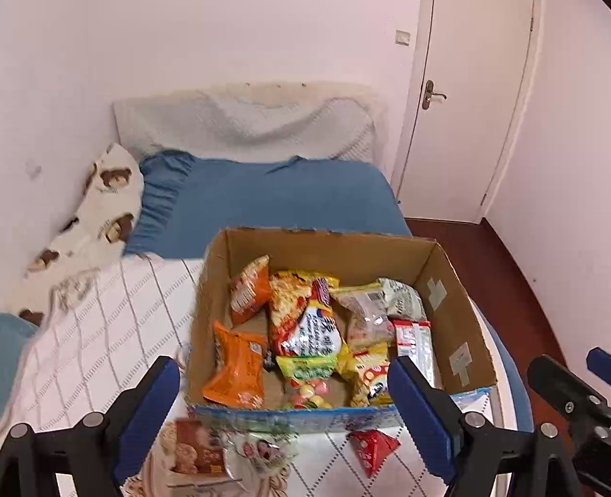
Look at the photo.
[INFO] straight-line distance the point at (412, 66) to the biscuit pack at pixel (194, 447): 69.0 inches
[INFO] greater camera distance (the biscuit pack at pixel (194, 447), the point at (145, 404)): The biscuit pack at pixel (194, 447)
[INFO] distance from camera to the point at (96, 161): 44.2 inches
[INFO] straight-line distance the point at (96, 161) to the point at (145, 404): 58.7 inches
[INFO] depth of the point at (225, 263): 16.0 inches
